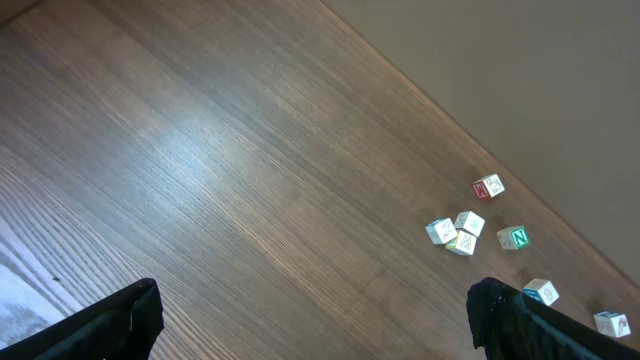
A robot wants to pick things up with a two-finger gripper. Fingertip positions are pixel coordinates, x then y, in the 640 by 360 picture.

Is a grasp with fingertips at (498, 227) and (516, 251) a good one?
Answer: Yes

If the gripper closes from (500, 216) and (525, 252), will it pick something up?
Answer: Yes

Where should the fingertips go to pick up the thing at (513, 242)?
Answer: [[496, 225], [524, 248]]

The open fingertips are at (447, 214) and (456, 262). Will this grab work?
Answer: Yes

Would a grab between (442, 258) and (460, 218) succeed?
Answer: No

